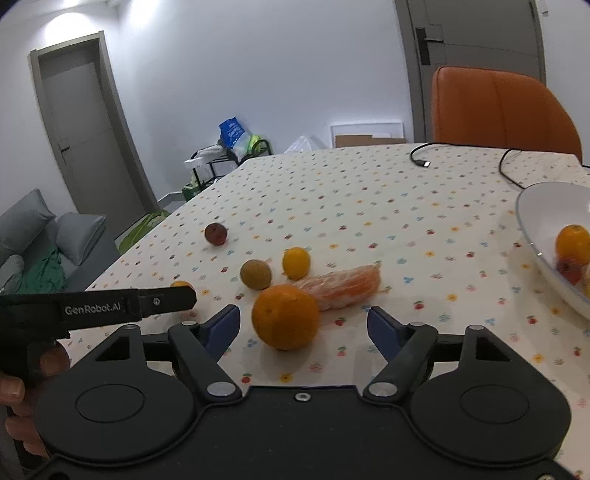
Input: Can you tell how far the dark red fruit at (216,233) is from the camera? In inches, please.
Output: 11.5
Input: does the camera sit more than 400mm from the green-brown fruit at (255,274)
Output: no
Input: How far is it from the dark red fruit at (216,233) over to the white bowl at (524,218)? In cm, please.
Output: 30.3
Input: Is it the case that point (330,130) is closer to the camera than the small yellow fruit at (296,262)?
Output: no
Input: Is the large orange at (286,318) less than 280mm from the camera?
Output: yes
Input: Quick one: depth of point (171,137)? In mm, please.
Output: 2166
